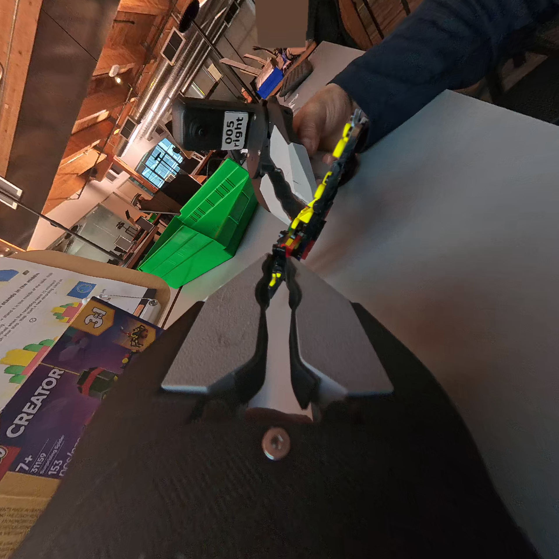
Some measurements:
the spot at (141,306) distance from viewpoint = 36.5cm.
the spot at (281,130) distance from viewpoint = 20.8cm.
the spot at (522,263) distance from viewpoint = 12.1cm.
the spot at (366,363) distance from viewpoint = 7.1cm.
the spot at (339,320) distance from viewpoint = 8.6cm.
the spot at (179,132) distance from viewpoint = 23.5cm.
